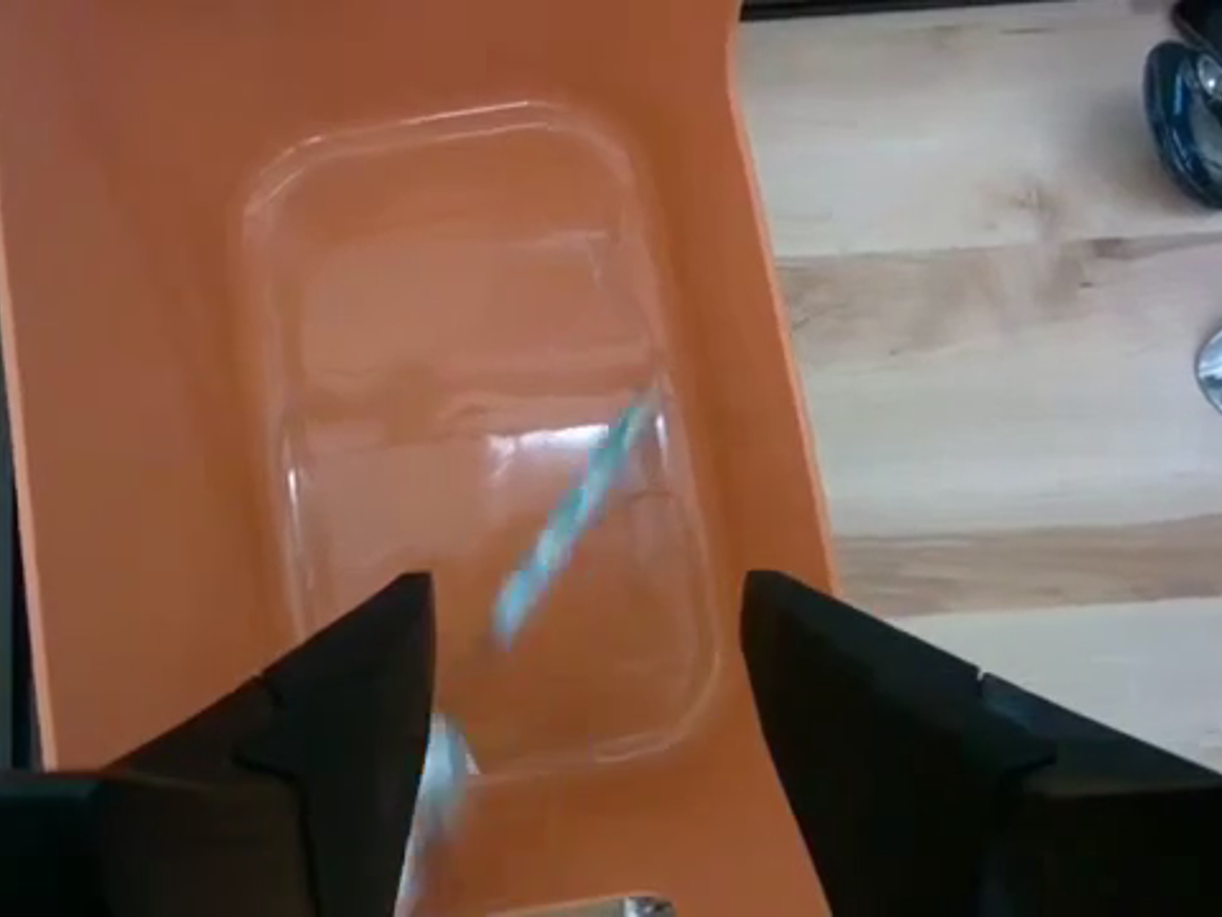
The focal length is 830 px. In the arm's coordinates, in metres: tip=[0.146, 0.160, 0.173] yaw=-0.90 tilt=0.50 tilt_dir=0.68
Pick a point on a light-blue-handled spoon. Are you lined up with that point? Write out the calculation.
Light-blue-handled spoon: at (574, 523)
Spot straight below the gripper: (552, 599)
Error right in the image ≈ 0.008 m
Error up in the image ≈ 0.026 m
Image right, in the arm's axes = (cos(yaw), sin(yaw)) = (cos(-0.90), sin(-0.90)) = (0.622, -0.783)
Image up, in the arm's axes = (-sin(yaw), cos(yaw)) = (0.783, 0.622)
Move = error right × image right + error up × image up = 0.008 × (0.622, -0.783) + 0.026 × (0.783, 0.622) = (0.025, 0.010) m
Target = tip + move = (0.146, 0.160) + (0.025, 0.010) = (0.171, 0.170) m
Length of the move = √(0.025² + 0.010²) = 0.027 m
Lined up (within 0.02 m)? 0.027 ≥ 0.02, so no
